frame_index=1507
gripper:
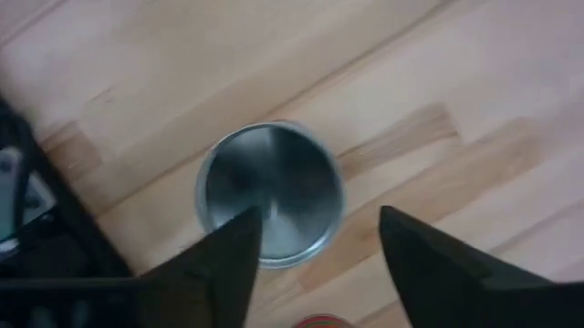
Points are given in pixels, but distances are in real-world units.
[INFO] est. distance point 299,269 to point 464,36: 219 mm.
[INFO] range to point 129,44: 214 mm.
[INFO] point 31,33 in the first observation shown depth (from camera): 213 mm.
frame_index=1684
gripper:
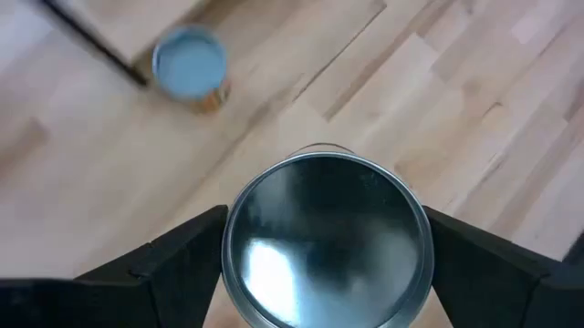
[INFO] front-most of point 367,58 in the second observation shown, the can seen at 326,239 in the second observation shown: The can seen at 326,239 in the second observation shown.
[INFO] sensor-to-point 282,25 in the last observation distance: 331 mm.
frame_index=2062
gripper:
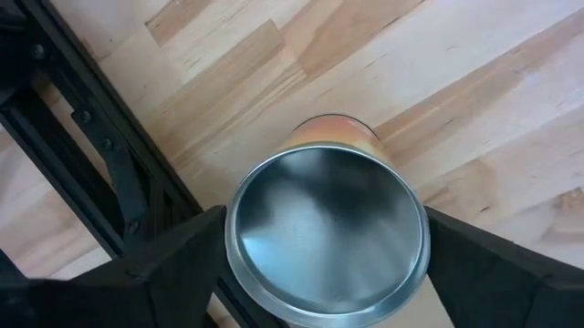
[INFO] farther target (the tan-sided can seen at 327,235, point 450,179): Point 450,179.
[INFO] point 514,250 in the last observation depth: 70 mm.
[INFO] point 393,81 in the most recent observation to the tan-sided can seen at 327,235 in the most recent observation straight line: 112 mm.
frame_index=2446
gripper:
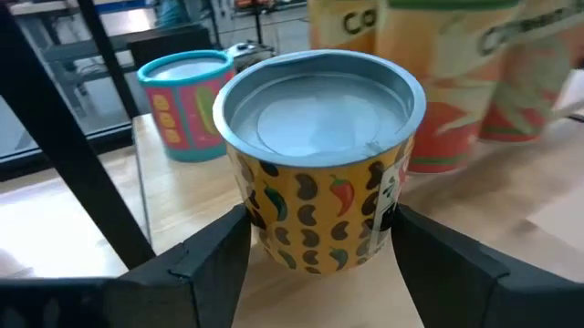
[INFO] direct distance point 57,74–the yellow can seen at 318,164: 2922 mm.
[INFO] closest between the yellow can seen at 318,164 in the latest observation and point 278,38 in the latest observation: The yellow can seen at 318,164 in the latest observation.
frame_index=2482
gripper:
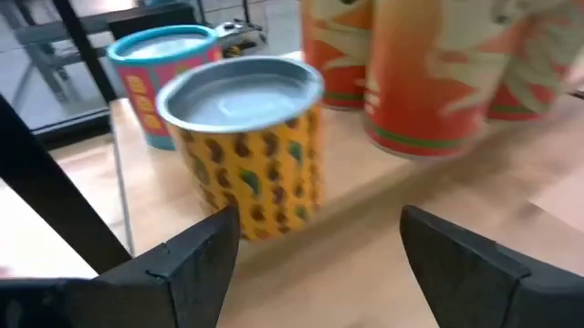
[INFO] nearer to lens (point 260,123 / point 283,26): Point 260,123.
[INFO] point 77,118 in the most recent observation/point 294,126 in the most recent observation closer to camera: Point 294,126 in the most recent observation.
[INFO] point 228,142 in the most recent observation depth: 94 mm.
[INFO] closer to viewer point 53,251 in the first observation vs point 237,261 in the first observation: Point 237,261 in the first observation.
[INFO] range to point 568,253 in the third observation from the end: 186 mm.
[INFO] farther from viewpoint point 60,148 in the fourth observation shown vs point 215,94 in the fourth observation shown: Point 215,94 in the fourth observation shown.
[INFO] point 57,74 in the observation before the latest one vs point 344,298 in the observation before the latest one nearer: Point 344,298 in the observation before the latest one.
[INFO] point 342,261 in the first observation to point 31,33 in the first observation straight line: 291 mm.
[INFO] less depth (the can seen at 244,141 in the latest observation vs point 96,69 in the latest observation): The can seen at 244,141 in the latest observation.
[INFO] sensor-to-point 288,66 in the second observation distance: 329 mm.
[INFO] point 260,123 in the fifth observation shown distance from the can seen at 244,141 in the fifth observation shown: 8 mm.
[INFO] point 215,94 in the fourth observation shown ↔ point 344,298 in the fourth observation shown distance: 143 mm.
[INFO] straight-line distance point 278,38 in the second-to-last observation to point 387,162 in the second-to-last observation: 4175 mm.
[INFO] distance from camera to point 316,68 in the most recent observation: 195 mm.
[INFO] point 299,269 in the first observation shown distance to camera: 244 mm.
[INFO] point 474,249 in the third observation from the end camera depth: 74 mm.
